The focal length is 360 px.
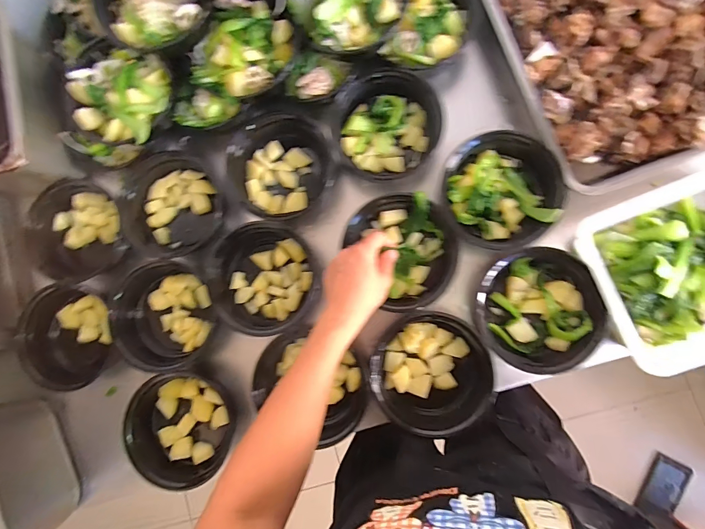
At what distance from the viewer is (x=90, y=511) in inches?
60.86

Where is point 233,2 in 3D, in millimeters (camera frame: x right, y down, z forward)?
(-168, -370, 515)

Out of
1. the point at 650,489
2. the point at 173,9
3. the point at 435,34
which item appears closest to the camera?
the point at 173,9

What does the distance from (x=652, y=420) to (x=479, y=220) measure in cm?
125.4

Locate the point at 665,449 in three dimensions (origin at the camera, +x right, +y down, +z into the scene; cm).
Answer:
(106.0, 62.6, 123.3)

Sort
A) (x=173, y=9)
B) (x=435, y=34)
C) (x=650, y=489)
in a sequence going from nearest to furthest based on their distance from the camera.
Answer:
(x=173, y=9), (x=435, y=34), (x=650, y=489)

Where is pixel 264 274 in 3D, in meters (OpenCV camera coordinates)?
(-0.139, 0.016, 0.576)

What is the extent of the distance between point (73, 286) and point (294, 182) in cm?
38.0

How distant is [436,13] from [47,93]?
0.615 m

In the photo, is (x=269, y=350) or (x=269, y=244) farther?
(x=269, y=244)

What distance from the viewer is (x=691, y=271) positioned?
48.0cm

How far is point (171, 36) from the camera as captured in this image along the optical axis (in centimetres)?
48.0

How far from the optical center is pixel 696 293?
18.63 inches

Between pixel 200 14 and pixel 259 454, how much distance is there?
534 millimetres

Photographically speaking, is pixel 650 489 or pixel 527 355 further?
pixel 650 489

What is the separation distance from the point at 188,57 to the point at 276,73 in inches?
5.03

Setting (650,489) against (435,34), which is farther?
(650,489)

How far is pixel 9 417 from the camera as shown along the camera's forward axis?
0.513 m

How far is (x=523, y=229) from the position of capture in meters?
0.545

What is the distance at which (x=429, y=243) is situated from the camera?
55.2 cm

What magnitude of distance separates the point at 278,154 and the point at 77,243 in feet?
1.256

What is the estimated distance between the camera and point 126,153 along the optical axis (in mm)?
588

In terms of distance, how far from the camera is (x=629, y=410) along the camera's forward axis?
1282mm
